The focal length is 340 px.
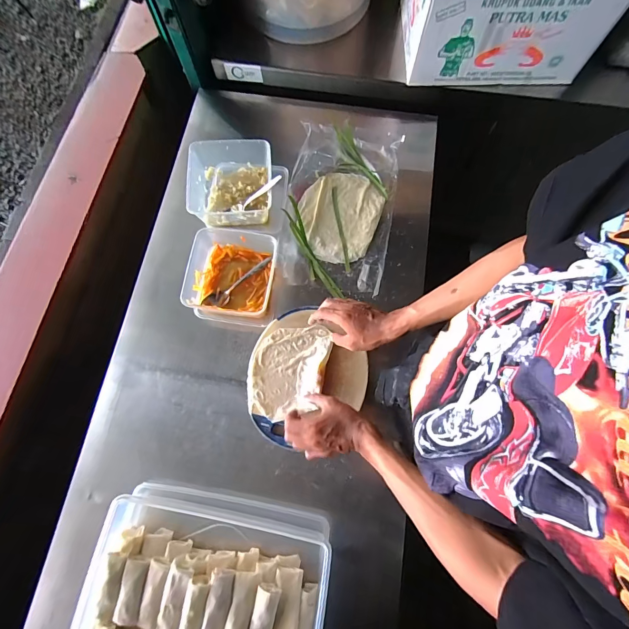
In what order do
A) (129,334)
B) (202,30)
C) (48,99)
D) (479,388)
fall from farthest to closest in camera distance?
(48,99)
(202,30)
(129,334)
(479,388)

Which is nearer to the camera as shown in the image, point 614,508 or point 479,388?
point 614,508

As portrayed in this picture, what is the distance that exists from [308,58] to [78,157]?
2.133 feet

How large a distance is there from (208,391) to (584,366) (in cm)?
58.8

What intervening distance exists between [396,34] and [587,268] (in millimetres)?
911

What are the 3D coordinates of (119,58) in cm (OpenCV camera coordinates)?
(-50.4, -66.2, 87.6)

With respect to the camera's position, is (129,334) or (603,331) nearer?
(603,331)

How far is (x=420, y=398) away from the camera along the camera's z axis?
41.1cm

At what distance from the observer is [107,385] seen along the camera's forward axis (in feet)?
2.167

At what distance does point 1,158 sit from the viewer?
1910mm

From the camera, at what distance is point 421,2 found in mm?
656

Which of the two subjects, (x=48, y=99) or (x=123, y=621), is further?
(x=48, y=99)

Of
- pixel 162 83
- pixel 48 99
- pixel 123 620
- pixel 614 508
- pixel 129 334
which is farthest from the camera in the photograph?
pixel 48 99

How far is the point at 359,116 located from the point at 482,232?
1.802 feet

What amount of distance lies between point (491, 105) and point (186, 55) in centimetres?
72.6

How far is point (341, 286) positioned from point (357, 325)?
0.561 feet

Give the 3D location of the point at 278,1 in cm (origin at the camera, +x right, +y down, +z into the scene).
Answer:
(-8.0, -69.3, 75.0)

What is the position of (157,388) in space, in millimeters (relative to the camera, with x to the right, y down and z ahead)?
(-306, 143, 659)

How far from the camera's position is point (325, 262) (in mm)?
719

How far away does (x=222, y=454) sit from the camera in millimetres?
621

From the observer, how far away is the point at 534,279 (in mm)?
305

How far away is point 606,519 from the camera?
18.1cm

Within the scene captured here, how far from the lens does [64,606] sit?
1.873ft
